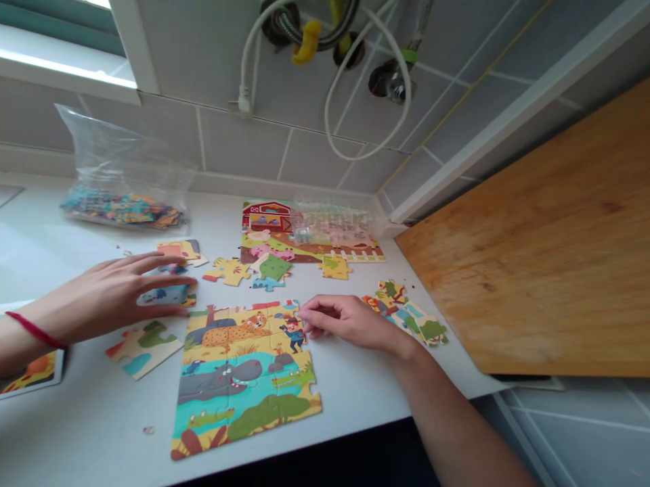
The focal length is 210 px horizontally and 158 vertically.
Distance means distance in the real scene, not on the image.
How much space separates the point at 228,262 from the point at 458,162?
1.480 feet

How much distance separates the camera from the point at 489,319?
1.204 feet

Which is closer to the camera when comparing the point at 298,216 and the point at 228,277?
the point at 228,277

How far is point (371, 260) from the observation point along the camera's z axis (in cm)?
47.6

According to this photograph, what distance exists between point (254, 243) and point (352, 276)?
211mm

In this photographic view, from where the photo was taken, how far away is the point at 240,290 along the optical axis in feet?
1.10

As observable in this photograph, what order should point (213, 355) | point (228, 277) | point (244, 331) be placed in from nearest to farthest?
point (213, 355) → point (244, 331) → point (228, 277)

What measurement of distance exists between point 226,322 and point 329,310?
0.15 metres

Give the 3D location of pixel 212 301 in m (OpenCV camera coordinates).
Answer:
(-0.168, 0.114, 0.310)

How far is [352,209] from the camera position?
1.422ft

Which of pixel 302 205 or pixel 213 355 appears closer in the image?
pixel 213 355

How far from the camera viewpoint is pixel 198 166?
39.9 cm

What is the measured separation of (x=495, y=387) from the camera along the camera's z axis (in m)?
0.36

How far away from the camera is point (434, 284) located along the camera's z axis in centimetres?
45.1

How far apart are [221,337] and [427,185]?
0.48m

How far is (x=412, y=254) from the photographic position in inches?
19.77

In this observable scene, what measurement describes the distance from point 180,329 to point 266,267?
6.35 inches

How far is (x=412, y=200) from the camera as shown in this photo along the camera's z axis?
0.44m

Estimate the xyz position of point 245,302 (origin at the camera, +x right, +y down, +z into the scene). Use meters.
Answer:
(-0.123, 0.120, 0.324)

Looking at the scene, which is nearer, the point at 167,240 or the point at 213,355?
the point at 213,355

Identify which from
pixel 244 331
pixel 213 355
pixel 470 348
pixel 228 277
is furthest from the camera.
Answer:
pixel 470 348

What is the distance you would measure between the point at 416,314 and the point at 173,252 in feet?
1.47

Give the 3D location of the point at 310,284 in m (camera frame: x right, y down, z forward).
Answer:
(-0.026, 0.097, 0.383)
